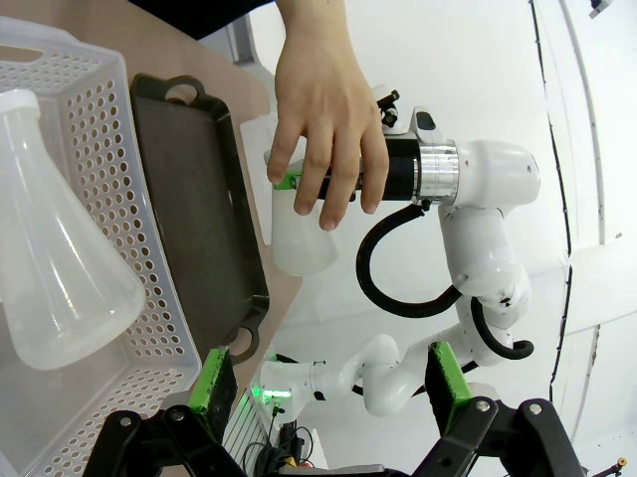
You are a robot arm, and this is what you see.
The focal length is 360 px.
Input: the depth at pixel <460, 45>?
A: 1.4 m
B: 2.5 m
Output: A
Input: For this image, is the camera closer to pixel <459, 71> or not, when compared with pixel <125, 444>?
A: Yes
B: No
Output: B
Input: What depth would a depth sensor at the camera report for pixel <549, 107>?
A: 1.4 m
B: 3.0 m
C: 6.0 m
D: 0.7 m
Output: A
Input: i need the depth for pixel <190, 410>
Output: 0.1 m
